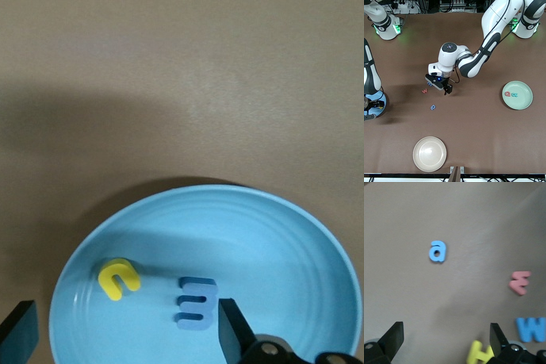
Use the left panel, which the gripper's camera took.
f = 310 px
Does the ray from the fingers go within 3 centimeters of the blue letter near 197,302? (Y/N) N
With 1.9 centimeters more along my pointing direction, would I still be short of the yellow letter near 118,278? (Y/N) Y
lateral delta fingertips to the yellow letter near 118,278 Left 1 centimeter
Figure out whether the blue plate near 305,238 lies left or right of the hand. Right
